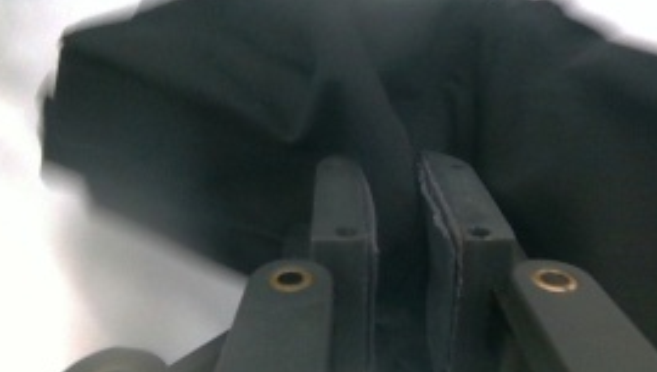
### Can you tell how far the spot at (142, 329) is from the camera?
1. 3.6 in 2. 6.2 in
2. 6.2 in

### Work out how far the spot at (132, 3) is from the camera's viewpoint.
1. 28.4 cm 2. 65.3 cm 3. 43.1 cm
1. 28.4 cm

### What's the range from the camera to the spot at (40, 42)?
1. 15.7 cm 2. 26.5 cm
2. 26.5 cm

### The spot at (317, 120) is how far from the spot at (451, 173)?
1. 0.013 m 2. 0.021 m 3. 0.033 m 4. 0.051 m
4. 0.051 m

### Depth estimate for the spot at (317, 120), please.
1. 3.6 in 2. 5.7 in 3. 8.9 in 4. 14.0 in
2. 5.7 in

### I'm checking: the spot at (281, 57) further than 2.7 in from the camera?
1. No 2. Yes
2. Yes

